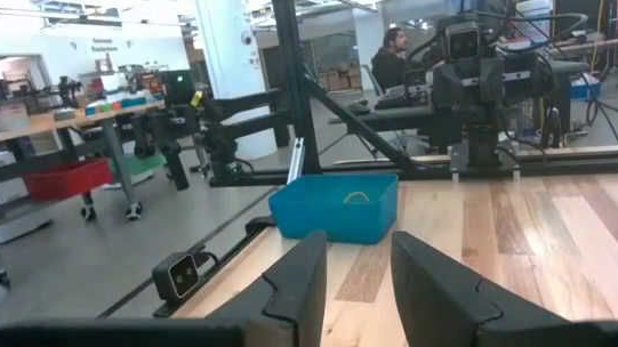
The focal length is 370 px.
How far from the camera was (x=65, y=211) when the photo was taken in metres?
3.966

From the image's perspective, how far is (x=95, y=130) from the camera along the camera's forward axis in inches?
137.58

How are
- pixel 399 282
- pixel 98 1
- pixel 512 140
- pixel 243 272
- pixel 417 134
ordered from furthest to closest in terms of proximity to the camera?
pixel 98 1 → pixel 417 134 → pixel 512 140 → pixel 243 272 → pixel 399 282

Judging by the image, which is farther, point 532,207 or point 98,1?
point 98,1

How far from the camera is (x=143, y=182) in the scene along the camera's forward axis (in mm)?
4534

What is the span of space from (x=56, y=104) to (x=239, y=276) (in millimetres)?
3540

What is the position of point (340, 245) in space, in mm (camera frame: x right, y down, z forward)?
(47, 105, 537)

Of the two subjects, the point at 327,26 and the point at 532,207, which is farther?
the point at 327,26

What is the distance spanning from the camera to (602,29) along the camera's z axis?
3.761m

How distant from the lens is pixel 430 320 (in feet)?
0.249

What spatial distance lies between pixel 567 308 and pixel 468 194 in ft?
1.035

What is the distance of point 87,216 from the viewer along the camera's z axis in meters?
3.570

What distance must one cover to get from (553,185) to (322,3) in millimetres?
4099

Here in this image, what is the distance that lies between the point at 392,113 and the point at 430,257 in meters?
1.197

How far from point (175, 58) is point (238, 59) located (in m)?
1.604

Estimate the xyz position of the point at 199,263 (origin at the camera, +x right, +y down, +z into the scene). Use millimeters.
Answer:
(-146, 120, 503)

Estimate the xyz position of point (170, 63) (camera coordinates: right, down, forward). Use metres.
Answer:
(-1.746, -1.397, 4.811)

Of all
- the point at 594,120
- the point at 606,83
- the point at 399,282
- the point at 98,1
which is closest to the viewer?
the point at 399,282

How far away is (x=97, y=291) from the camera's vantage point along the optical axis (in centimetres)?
222.6

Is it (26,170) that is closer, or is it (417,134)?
(417,134)

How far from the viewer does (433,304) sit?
0.074m

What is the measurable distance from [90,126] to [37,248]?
3.748 feet

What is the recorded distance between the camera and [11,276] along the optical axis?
264.3 centimetres
